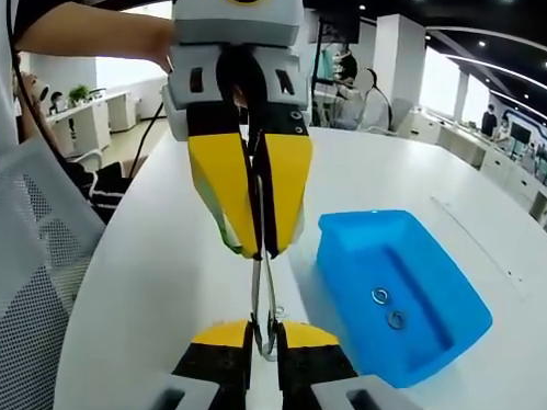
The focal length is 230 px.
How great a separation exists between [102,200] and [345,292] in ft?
2.636

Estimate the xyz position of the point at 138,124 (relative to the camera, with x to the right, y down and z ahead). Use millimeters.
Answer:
(-2485, -1537, 3609)

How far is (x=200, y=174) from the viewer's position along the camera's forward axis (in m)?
0.089

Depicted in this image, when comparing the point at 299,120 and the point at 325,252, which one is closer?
the point at 299,120

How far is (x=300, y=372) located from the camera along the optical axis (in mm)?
64

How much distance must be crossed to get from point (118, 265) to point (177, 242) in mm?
73

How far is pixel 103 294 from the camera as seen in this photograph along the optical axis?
0.551ft

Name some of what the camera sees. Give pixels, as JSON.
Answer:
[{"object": "tweezers", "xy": [259, 268]}]

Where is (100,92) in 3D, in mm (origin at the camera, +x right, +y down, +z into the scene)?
(-3076, -2087, 2937)

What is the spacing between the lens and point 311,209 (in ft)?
1.061

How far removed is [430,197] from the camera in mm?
402

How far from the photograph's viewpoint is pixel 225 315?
17.6 cm

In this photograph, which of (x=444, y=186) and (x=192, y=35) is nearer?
(x=192, y=35)

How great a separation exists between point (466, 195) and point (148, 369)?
0.693 m

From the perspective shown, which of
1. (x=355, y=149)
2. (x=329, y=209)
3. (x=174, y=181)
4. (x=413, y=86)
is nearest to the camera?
(x=329, y=209)

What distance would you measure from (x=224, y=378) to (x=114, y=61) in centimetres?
502.8

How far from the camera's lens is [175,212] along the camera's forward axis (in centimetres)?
29.2

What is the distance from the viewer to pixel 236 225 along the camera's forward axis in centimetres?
8.3
